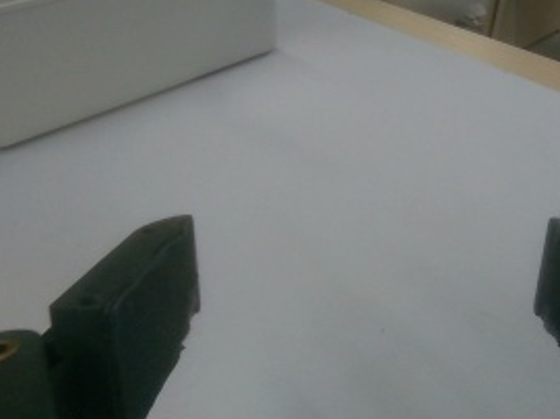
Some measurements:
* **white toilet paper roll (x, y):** not in view
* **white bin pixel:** (96, 46)
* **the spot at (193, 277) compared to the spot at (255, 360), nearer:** the spot at (193, 277)
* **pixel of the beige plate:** not in this picture
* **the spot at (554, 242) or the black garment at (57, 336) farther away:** no black garment in this image
